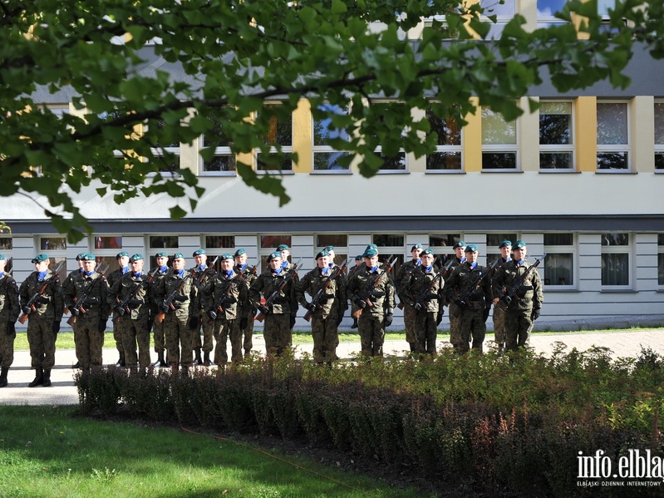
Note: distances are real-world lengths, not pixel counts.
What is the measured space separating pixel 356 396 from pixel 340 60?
150 inches

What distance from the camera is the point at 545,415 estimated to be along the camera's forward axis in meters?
4.81

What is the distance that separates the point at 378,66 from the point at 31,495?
4.39 metres

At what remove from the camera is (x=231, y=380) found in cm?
724

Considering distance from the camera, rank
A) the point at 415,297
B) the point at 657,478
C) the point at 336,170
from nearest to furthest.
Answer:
the point at 657,478, the point at 415,297, the point at 336,170

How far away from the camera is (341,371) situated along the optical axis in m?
7.11

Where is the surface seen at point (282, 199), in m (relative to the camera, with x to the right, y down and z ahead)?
(-0.20, -0.20, 2.79)

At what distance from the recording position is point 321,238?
19.5m

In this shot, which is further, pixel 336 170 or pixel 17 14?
pixel 336 170

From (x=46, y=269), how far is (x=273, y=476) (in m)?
7.96

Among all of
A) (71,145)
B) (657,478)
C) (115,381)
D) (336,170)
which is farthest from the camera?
(336,170)

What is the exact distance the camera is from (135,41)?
2.96 m

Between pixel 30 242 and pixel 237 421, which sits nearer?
pixel 237 421

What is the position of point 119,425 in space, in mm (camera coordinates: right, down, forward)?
(-2330, 1929, 7526)

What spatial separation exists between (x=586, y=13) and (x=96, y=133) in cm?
205

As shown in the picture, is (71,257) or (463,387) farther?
(71,257)

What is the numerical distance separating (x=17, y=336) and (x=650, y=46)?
19.2m

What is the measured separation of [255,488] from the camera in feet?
17.1

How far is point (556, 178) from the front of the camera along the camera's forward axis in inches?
754

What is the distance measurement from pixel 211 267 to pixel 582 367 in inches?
308

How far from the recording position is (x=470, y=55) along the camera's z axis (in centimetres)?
275

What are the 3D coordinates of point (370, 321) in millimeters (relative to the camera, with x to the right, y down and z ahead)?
(632, 1196, 11349)

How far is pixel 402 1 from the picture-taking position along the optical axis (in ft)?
16.9
